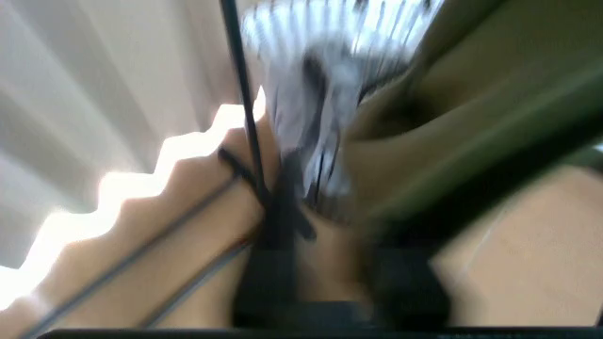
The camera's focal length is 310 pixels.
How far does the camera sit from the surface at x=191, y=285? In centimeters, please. 72.4 centimeters
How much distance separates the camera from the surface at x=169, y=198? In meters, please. 0.830 meters
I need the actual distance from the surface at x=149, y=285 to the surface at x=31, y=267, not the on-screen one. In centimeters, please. 28.2 centimeters
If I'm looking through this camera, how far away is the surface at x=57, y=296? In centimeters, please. 69.6 centimeters
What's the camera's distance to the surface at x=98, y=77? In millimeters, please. 622 millimeters
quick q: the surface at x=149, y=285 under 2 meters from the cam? yes
